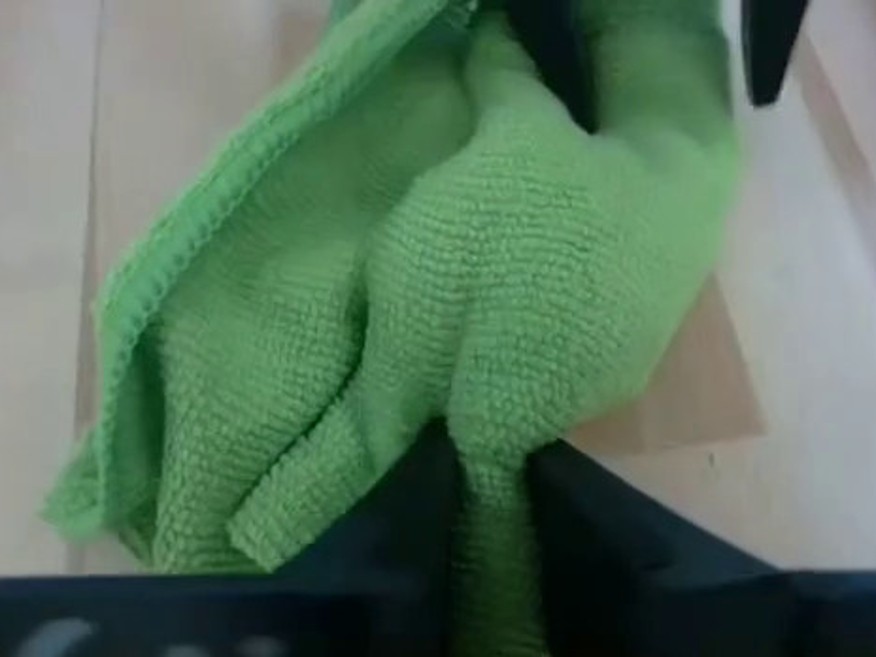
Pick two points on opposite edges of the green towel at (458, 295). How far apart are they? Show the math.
Physical size ≈ 9.0 cm
Edge pixels: (190, 189), (650, 371)
Apparent size = √((650 - 190)² + (371 - 189)²) = 495 px
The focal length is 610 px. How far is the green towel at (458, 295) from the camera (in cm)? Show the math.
Depth = focal length · physical size / apparent size = 610 · 9.0 / 495 = 11.1 cm
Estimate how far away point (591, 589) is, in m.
0.07
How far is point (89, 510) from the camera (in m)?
0.12
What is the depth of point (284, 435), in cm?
11.2
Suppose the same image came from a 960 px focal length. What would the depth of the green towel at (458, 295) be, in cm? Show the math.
Depth = focal length · physical size / apparent size = 960 · 9.0 / 495 = 17.5 cm
